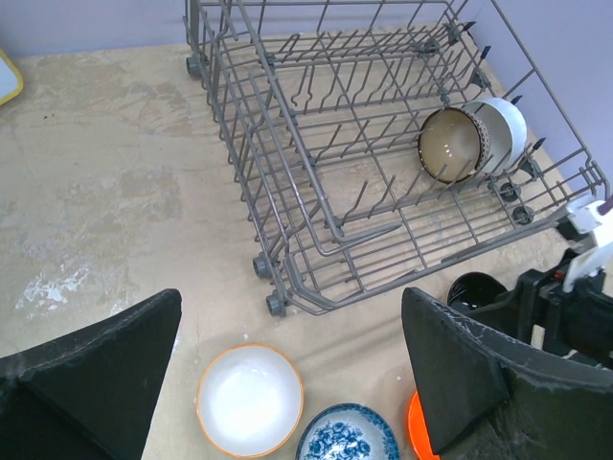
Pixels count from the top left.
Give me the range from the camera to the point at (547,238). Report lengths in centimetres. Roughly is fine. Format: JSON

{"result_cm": 67}

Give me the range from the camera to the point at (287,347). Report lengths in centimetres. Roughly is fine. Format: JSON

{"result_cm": 47}

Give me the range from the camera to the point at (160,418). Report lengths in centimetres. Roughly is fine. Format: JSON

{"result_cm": 41}

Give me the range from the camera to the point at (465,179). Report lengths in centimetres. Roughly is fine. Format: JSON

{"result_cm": 56}

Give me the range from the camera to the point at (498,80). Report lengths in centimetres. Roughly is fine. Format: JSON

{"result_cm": 81}

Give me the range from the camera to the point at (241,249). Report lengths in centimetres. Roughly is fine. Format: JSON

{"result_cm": 50}

